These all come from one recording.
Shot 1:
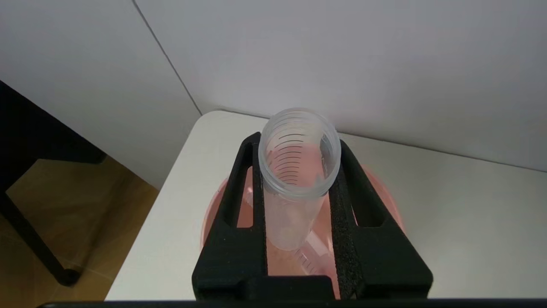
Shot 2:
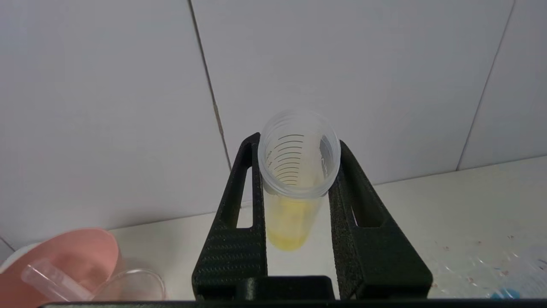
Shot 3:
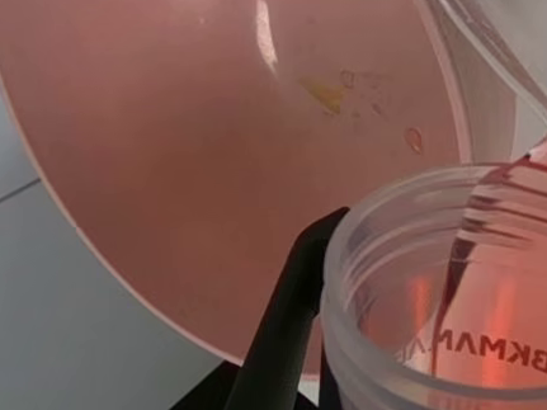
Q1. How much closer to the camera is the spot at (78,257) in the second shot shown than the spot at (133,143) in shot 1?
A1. 18.3 cm

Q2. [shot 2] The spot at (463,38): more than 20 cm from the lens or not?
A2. Yes

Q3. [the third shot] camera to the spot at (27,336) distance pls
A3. 49.8 cm

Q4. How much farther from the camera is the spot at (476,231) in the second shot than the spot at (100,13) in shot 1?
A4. 13.7 cm

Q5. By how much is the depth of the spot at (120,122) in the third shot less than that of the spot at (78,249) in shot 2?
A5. 12.6 cm

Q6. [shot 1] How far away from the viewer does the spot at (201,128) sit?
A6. 35.4 cm

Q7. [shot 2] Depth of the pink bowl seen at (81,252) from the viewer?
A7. 39.1 cm

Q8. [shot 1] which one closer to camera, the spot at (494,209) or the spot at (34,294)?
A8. The spot at (494,209)

